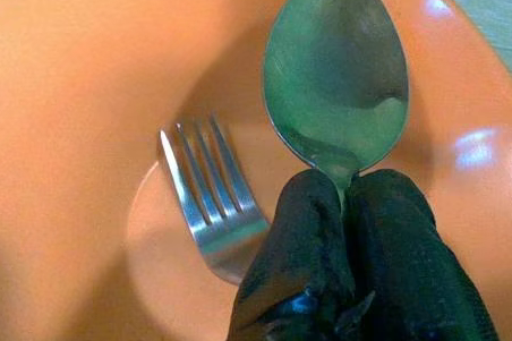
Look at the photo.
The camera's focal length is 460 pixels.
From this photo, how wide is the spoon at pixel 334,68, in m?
0.05m.
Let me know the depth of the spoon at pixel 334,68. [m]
0.13m.
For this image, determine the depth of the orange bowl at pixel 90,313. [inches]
5in.
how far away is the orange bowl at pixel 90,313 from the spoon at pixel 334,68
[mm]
101mm.
